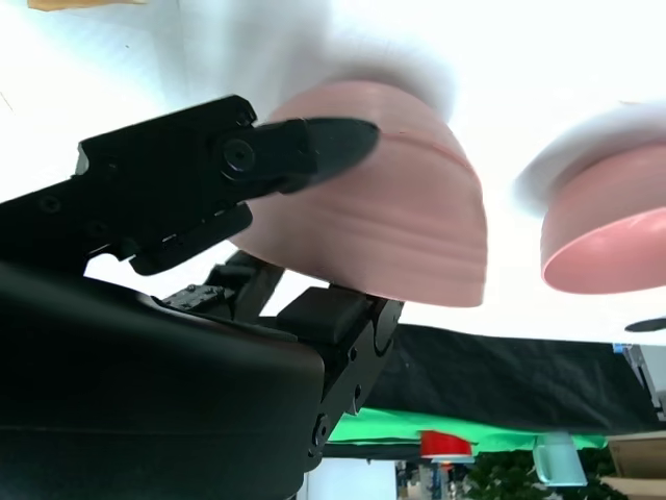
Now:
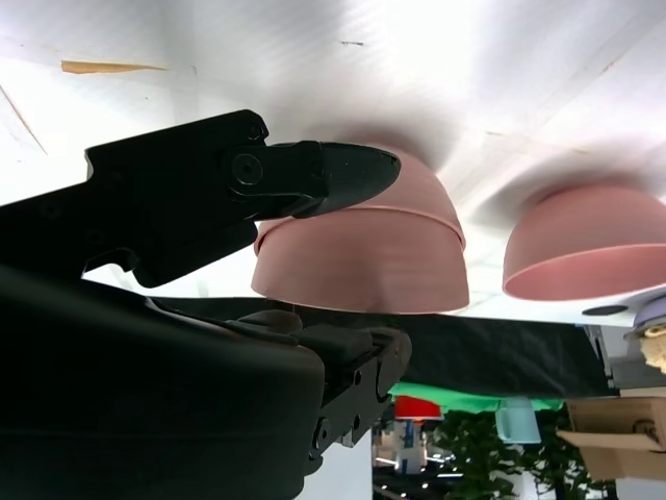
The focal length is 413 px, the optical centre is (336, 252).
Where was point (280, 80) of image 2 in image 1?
[274, 13]
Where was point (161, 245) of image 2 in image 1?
on the gripper
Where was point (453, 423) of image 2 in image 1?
[483, 471]
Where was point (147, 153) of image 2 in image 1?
on the gripper
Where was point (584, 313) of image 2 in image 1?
[627, 329]
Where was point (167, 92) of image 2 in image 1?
[148, 36]
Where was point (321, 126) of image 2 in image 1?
[324, 78]
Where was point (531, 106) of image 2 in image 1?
[567, 37]
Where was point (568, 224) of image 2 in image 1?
[618, 187]
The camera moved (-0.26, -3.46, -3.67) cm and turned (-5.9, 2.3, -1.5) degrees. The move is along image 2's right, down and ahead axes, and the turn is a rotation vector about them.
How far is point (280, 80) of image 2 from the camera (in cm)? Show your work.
In image 1: (274, 13)
Lens distortion: small
With the camera's turn undone = (274, 13) rotated by (5.9, -2.3, 1.5) degrees = (259, -51)
Shift in y = -51 − 80 = -131 px
Pixels from centre = -51 − 252 = -303 px
Depth = (focal length × move down − pixels from centre × move ahead) ÷ shift = (413 × (-3.46) − (-303) × (-3.67)) ÷ (-131) = (-1428.98 − 1112.01) ÷ (-131) = -2540.99 ÷ (-131) = 19.4 cm
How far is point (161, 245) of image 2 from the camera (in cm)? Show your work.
In image 1: it moves with the camera, so can't triangulate
Depth ≈ 7.8 cm
